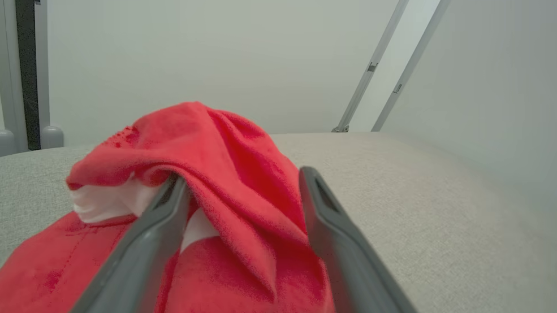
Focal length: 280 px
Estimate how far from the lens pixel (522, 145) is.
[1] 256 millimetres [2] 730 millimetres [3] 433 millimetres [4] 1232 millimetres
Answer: 2
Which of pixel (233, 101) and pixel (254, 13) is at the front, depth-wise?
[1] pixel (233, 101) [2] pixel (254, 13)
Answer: 2
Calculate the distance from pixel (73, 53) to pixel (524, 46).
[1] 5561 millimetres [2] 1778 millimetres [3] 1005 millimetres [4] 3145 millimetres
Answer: 3
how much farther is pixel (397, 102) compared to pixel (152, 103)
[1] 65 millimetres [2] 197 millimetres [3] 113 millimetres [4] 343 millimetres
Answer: 4
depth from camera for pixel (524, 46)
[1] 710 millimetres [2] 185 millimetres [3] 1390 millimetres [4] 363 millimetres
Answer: 1
